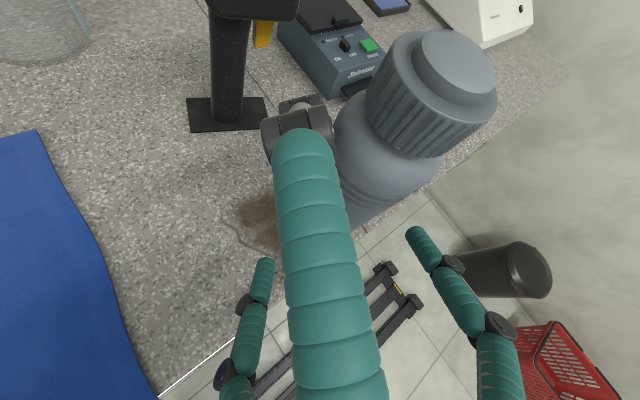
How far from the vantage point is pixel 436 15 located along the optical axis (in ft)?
1.99

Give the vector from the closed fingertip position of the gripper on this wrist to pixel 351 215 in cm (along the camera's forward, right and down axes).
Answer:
(-0.8, 1.5, 0.2)

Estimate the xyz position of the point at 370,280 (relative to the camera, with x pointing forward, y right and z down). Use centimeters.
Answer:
(115.8, 25.1, 40.0)

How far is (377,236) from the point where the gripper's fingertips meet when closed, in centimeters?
118.8

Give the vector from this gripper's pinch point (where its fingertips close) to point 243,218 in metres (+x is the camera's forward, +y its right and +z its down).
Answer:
(0.101, -0.099, 0.013)

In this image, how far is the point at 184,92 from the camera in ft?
1.05

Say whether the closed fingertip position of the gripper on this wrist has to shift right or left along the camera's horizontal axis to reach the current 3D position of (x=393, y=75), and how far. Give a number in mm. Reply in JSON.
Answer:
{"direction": "right", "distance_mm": 22}

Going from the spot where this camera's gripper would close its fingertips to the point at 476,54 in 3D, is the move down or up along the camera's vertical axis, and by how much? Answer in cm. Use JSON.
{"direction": "up", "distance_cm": 6.9}

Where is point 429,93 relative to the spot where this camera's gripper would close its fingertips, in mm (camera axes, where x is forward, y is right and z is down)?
(-86, 35, -51)

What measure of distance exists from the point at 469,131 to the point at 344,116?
60mm

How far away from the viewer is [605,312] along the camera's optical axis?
3.497 ft

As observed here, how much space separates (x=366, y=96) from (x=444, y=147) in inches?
1.75

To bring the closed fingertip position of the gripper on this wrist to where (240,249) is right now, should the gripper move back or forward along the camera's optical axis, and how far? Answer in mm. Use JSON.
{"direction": "forward", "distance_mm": 88}

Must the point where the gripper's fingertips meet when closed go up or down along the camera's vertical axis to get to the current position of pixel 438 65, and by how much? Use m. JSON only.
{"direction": "up", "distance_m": 0.059}

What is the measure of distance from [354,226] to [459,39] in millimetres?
135

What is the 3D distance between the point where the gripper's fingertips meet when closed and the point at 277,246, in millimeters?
124

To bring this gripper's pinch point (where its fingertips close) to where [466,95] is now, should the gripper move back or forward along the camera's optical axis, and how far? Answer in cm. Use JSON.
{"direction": "back", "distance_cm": 8.8}

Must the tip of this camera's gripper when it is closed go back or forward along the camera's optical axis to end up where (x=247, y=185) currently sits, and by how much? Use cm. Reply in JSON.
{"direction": "forward", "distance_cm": 11.9}

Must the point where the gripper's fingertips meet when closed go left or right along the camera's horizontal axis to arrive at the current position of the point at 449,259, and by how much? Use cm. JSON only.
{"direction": "right", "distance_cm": 7.7}

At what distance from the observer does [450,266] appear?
0.483 ft
